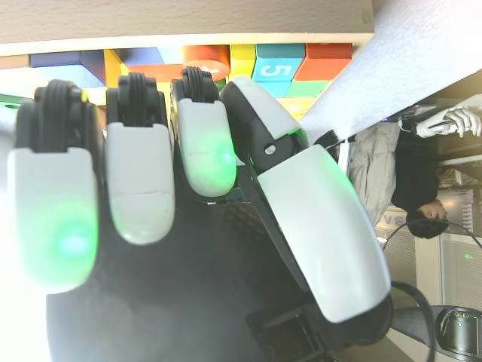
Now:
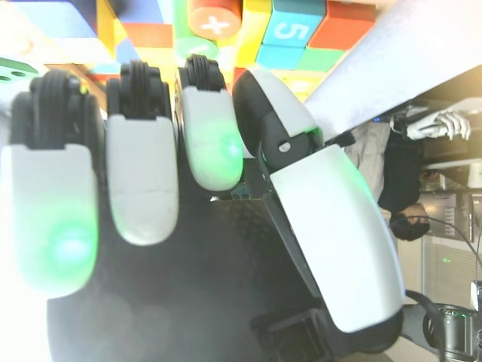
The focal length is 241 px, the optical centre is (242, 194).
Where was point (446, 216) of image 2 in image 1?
[464, 212]
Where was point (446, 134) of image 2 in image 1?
[456, 131]
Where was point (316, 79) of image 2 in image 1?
[308, 103]
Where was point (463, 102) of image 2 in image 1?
[473, 99]
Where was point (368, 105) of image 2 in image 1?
[368, 113]
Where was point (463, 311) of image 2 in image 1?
[475, 314]
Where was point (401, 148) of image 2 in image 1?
[414, 145]
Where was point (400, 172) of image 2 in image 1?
[412, 170]
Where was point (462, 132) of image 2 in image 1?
[472, 128]
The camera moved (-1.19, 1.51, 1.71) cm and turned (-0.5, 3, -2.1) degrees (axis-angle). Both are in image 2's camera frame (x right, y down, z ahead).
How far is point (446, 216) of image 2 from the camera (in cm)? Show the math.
Same point in image 1: (464, 212)
Lens distortion: too large to triangulate
Depth by eye ≈ 191.6 cm
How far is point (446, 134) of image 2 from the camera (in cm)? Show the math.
Same point in image 1: (456, 131)
Lens distortion: too large to triangulate
Depth by eye ≈ 86.1 cm
